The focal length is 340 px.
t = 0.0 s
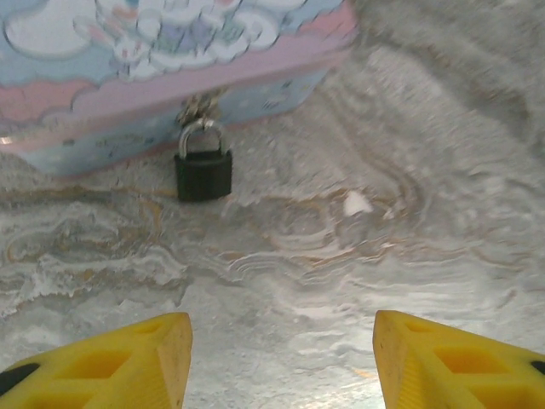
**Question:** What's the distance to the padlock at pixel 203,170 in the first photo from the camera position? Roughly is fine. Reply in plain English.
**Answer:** The camera depth at the padlock at pixel 203,170 in the first photo is 0.18 metres.

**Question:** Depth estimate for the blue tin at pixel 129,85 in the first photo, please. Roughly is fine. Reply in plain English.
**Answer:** Along the camera's viewing axis, the blue tin at pixel 129,85 in the first photo is 0.13 metres out.

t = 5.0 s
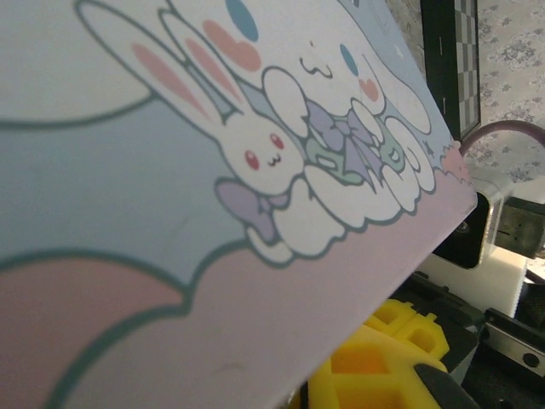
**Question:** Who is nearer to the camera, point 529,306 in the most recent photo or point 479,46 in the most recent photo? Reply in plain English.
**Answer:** Point 529,306 in the most recent photo and point 479,46 in the most recent photo differ in depth, and the closer of them is point 529,306 in the most recent photo.

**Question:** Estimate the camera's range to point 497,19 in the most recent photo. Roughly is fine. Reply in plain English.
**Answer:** The camera sees point 497,19 in the most recent photo at a depth of 0.61 metres.

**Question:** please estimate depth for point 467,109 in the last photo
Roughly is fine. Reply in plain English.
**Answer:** The range from the camera to point 467,109 in the last photo is 0.51 metres.

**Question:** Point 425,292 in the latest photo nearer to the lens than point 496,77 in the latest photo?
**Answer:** yes

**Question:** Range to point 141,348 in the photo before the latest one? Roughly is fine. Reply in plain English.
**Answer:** Point 141,348 in the photo before the latest one has a depth from the camera of 0.07 metres.

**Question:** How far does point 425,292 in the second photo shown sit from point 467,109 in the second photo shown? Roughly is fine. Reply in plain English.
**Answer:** Measured in 3D, the distance from point 467,109 in the second photo shown to point 425,292 in the second photo shown is 0.45 metres.

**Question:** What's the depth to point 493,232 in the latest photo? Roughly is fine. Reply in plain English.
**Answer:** Point 493,232 in the latest photo lies at roughly 0.14 metres from the camera.

